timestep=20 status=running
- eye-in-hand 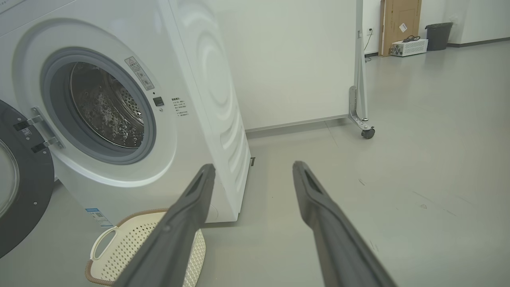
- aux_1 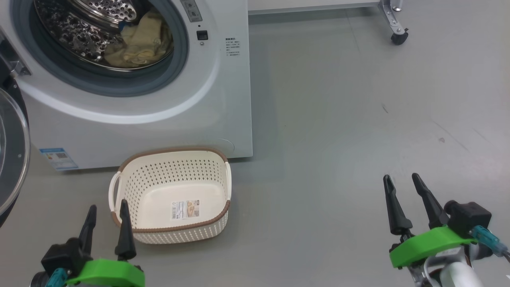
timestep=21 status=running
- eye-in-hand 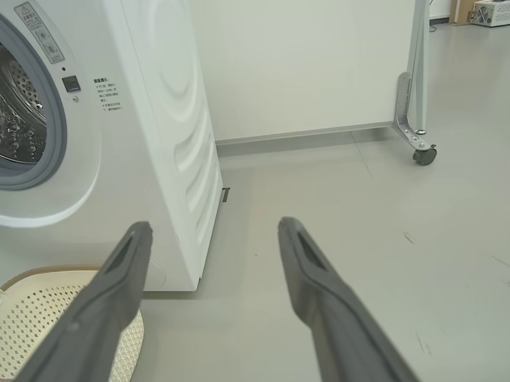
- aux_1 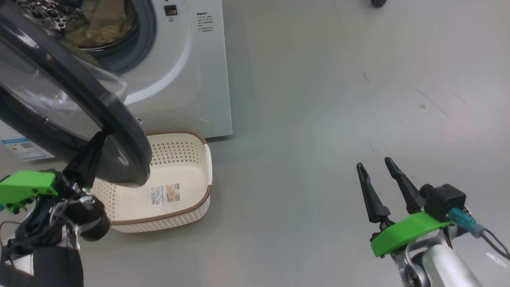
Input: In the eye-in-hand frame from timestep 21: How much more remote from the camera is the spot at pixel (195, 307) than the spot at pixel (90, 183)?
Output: 0.125 m.
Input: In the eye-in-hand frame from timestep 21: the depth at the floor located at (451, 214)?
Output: 0.773 m.
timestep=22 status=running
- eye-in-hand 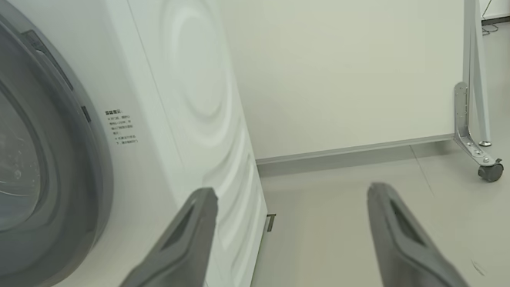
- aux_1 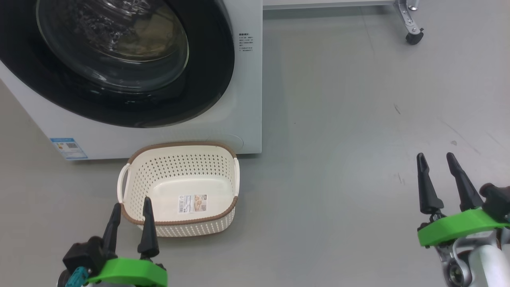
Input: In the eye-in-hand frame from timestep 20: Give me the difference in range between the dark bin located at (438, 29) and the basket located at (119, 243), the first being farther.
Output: 1.665 m.
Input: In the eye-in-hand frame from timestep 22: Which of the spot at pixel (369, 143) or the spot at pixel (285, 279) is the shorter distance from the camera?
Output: The spot at pixel (285, 279).
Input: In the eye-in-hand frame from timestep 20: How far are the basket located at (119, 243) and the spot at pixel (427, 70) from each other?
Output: 2.364 m.
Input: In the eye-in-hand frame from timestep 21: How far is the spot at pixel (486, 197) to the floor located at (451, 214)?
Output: 0.115 m.
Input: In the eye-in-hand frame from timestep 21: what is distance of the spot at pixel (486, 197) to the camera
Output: 0.807 m.
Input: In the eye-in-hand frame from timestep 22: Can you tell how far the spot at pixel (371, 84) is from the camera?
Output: 1.018 m.
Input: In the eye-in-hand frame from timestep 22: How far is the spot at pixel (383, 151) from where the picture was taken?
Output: 1.180 m.
